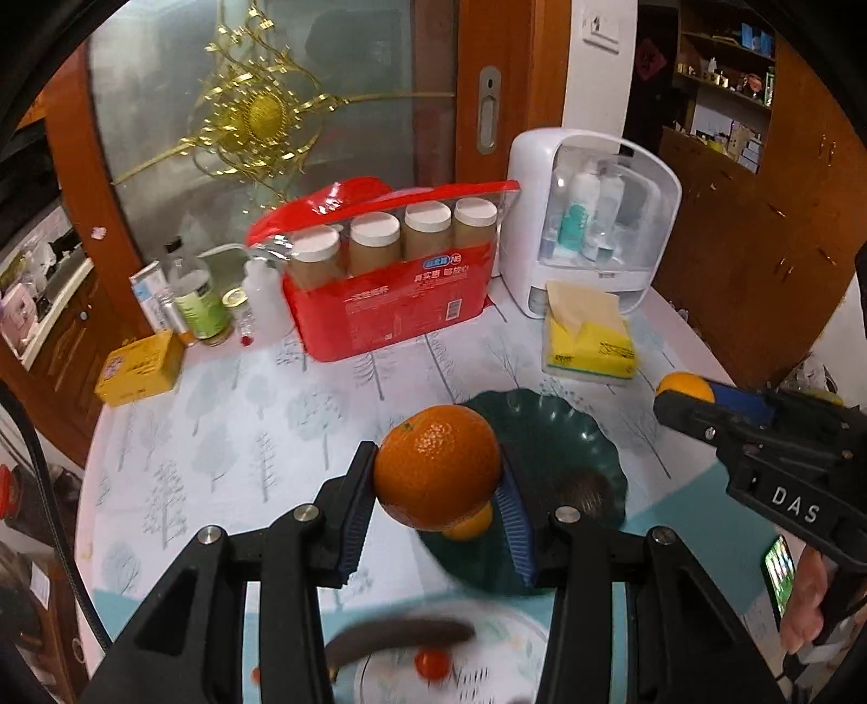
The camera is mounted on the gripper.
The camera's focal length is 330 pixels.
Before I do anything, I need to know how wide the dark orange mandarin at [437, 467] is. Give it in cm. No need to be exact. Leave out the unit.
4
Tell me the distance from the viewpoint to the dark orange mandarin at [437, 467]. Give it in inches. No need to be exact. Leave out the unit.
4
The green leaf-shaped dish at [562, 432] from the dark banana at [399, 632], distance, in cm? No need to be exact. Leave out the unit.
28
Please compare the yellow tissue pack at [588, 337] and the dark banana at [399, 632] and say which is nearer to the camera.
dark banana
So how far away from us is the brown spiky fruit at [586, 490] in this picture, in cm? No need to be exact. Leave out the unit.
28
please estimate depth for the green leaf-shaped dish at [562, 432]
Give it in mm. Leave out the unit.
373
